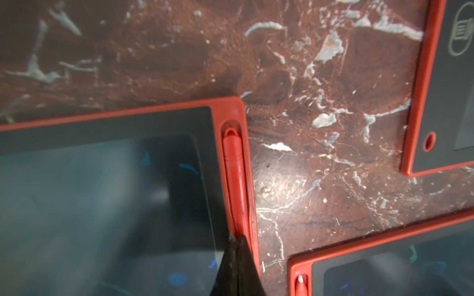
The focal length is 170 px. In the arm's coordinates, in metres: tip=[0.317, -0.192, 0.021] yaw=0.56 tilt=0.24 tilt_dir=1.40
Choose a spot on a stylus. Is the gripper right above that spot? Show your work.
Stylus: at (231, 141)
Going straight down, the gripper lands at: (235, 237)
Gap right in the image ≈ -0.003 m
Gap up in the image ≈ 0.056 m
Image right, in the arm's axes = (cos(yaw), sin(yaw)) = (cos(0.56), sin(0.56)) = (0.847, 0.531)
Image up, in the arm's axes = (-sin(yaw), cos(yaw)) = (-0.531, 0.847)
Move = gap right × image right + gap up × image up = -0.003 × (0.847, 0.531) + 0.056 × (-0.531, 0.847) = (-0.032, 0.046) m
Goal = tip + move = (0.317, -0.192) + (-0.032, 0.046) = (0.285, -0.146) m
Distance to move = √((-0.032)² + 0.046²) = 0.056 m
Lined up (within 0.02 m)? 0.056 ≥ 0.02, so no
